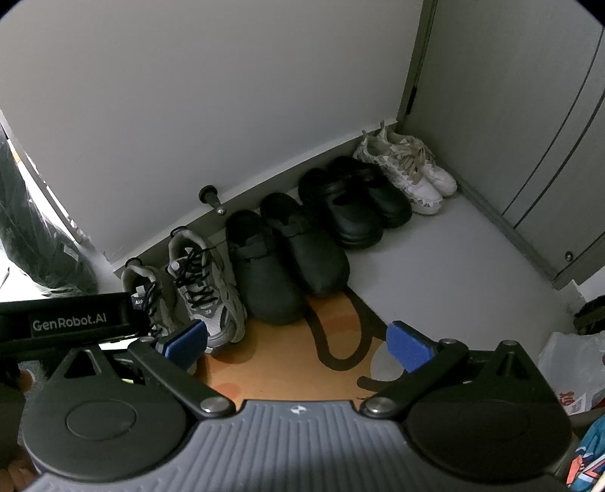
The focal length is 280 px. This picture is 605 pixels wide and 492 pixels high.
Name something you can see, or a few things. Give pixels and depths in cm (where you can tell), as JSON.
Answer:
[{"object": "pale patterned sneakers", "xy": [407, 170], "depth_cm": 66.4}, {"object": "cabinet door", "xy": [529, 114]}, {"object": "black strapped clogs", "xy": [354, 204], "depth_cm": 59.6}]

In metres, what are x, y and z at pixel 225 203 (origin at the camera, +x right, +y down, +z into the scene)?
(-0.167, -0.116, 0.583)

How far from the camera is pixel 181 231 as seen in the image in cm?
49.6

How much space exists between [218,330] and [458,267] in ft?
1.834

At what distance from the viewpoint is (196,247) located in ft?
1.687

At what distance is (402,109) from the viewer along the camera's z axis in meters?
0.760

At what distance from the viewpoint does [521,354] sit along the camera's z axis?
2.71 inches

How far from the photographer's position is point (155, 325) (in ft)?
1.376

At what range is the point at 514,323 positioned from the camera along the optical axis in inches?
21.14

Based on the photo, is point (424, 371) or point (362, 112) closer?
point (424, 371)

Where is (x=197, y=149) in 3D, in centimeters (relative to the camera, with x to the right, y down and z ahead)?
(-19.2, -19.6, 45.7)

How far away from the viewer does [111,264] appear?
1.583 feet

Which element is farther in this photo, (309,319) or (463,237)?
(463,237)

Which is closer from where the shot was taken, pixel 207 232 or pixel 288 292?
pixel 288 292

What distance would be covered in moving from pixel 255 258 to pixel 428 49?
725 mm

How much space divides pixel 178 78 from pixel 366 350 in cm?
57.3

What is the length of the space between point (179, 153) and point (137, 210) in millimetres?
131

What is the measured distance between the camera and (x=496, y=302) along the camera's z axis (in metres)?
0.565
